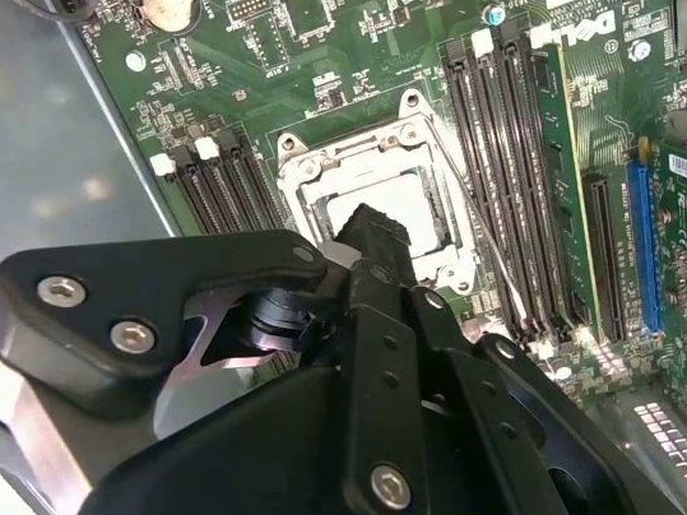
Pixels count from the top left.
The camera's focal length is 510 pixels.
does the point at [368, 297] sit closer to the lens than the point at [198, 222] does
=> yes
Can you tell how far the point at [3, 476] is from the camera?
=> 10 centimeters
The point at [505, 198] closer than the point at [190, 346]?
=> no
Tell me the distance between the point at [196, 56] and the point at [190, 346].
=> 15 centimeters
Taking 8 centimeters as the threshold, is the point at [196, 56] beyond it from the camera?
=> yes
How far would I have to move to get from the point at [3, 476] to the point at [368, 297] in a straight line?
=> 9 centimeters
